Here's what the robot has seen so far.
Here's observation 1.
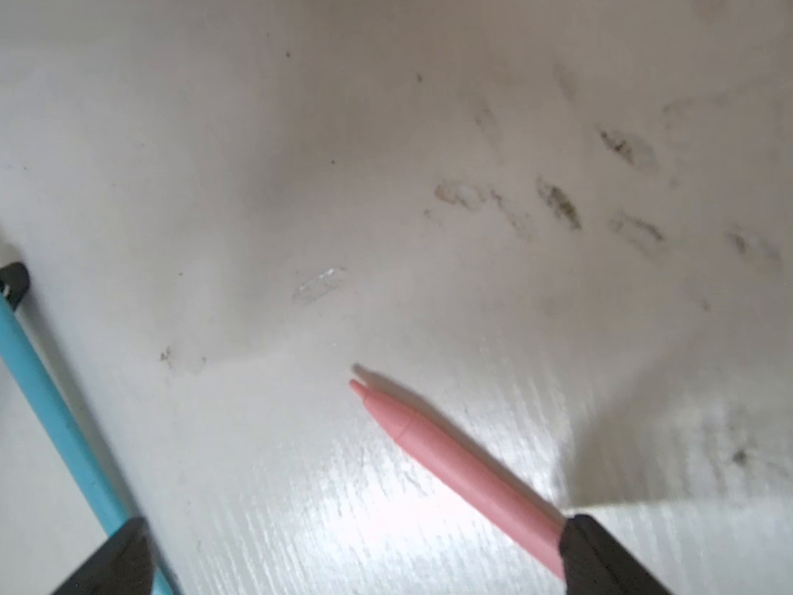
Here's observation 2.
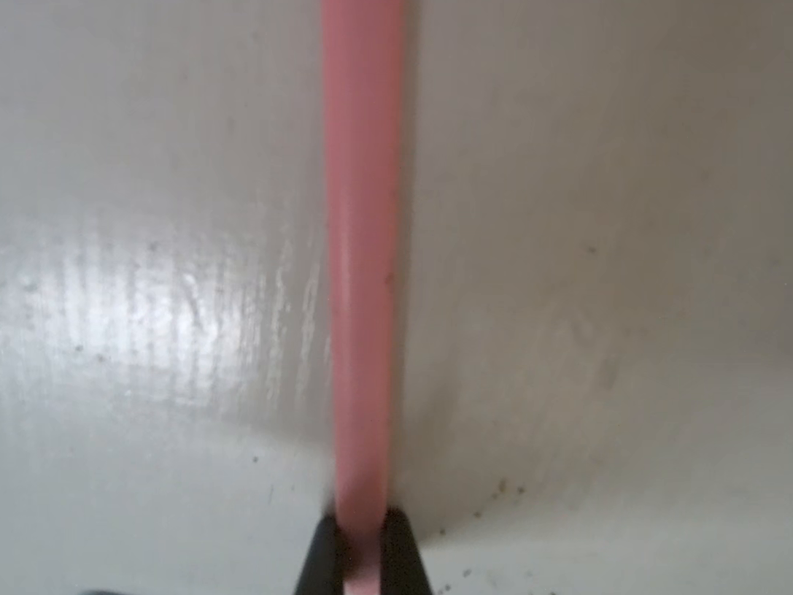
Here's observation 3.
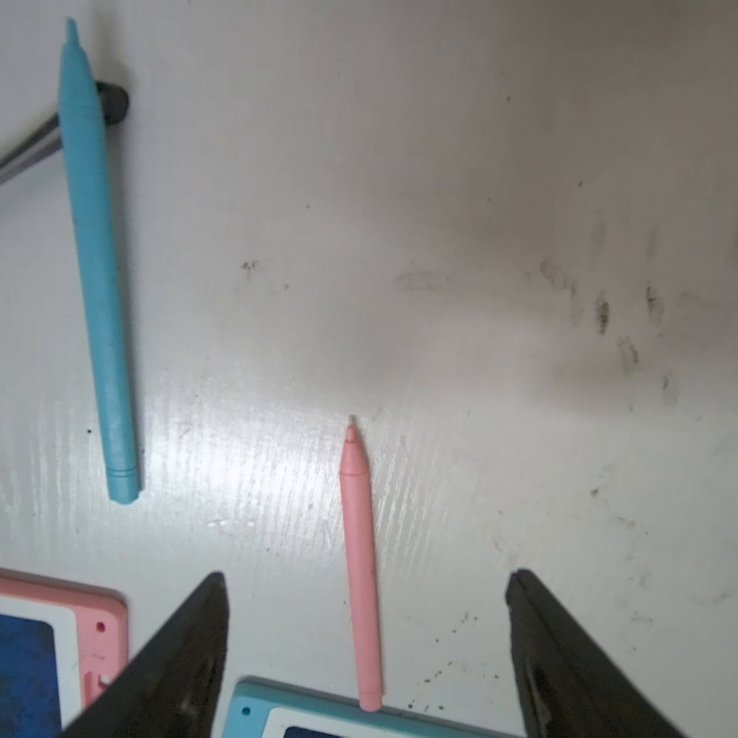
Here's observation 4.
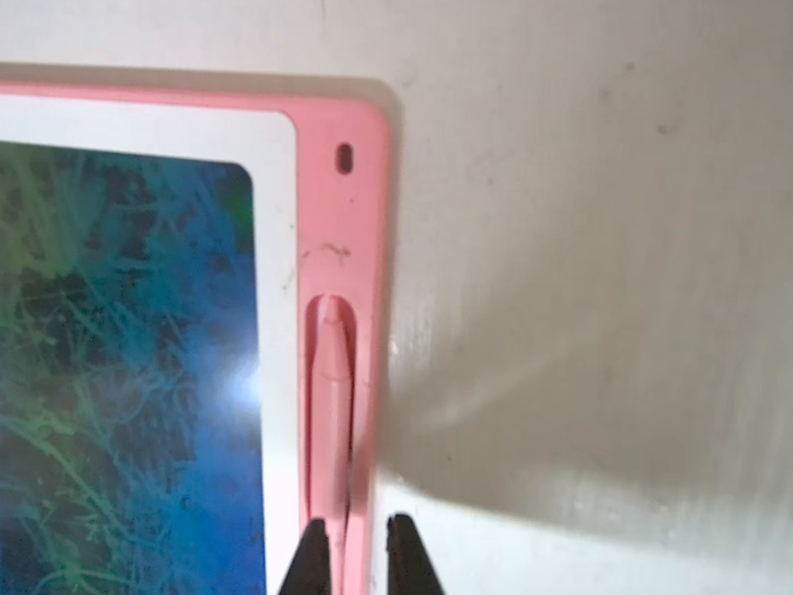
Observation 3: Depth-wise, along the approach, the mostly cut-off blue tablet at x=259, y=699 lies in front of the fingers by three centimetres.
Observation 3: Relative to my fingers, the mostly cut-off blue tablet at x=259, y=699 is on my left.
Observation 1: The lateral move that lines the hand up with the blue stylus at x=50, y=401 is eight centimetres to the left.
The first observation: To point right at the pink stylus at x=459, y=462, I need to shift two centimetres to the right and one centimetre up.
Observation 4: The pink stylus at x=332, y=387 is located three centimetres from the end effector's fingertips.
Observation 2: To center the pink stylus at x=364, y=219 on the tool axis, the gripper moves zero centimetres to the right and six centimetres up.
